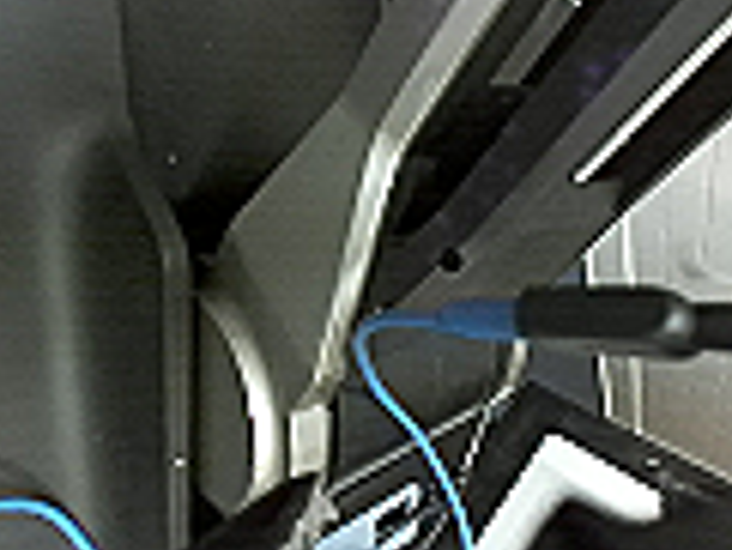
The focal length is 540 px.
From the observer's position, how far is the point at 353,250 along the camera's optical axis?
0.635 feet

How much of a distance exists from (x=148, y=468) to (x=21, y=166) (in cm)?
13.8

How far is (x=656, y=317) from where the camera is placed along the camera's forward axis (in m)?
0.088

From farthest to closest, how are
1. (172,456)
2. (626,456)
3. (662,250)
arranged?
(662,250)
(626,456)
(172,456)

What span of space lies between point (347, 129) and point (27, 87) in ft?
0.409

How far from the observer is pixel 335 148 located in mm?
195

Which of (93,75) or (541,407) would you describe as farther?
(541,407)

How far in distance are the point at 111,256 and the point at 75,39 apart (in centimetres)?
8.6

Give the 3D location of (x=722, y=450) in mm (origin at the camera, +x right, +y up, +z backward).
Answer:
(1142, -562, -1671)

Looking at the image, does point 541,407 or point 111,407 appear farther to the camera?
point 541,407

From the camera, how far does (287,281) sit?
210mm

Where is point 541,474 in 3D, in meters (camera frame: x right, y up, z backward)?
(0.305, -0.347, -0.921)

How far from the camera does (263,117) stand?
0.314 metres

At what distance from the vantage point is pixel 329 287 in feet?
0.649

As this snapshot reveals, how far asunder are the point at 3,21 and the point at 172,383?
14.9cm

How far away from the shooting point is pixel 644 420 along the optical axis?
187.2 centimetres

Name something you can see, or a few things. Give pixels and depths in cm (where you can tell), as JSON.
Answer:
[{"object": "black plug", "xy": [614, 317], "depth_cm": 9.2}, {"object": "thin blue cable", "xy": [402, 420]}]

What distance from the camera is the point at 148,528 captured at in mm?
257
